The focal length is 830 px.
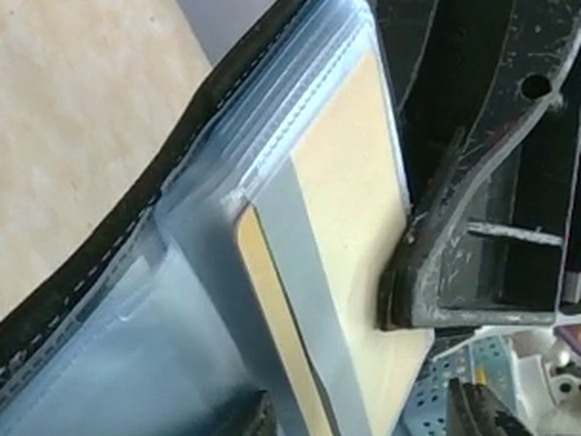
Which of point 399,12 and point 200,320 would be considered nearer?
point 200,320

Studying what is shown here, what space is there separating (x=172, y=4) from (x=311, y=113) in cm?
54.9

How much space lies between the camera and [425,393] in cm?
84.0

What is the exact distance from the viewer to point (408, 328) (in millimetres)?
188

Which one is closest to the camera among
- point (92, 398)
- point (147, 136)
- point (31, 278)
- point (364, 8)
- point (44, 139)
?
point (92, 398)

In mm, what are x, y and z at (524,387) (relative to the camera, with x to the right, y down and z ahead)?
(419, 302, 1417)

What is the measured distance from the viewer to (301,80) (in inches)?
5.41

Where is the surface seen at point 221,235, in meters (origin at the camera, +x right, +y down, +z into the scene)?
(-0.010, 0.003, 0.123)

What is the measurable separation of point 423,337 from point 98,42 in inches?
14.98

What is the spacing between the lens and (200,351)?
128 millimetres

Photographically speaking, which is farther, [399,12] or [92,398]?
[399,12]

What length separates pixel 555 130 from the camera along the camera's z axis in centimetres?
22.9

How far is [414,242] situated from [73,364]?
8.8 centimetres

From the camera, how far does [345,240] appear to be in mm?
155

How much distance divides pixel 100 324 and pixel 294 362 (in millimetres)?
42

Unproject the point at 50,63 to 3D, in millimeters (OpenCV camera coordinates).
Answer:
(-127, -81, 464)

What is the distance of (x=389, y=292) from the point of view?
172 millimetres

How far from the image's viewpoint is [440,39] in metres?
0.24

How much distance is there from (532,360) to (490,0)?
128.7cm

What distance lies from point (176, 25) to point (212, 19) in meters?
0.09

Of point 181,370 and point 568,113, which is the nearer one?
point 181,370

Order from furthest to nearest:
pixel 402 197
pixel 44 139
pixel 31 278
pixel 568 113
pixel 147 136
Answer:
pixel 147 136
pixel 44 139
pixel 31 278
pixel 568 113
pixel 402 197

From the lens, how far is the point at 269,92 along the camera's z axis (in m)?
0.13
